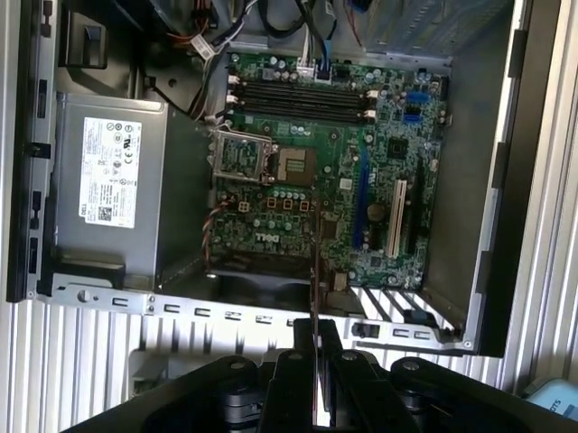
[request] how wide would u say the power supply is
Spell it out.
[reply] Fifteen centimetres
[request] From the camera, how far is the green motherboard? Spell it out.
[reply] Forty centimetres
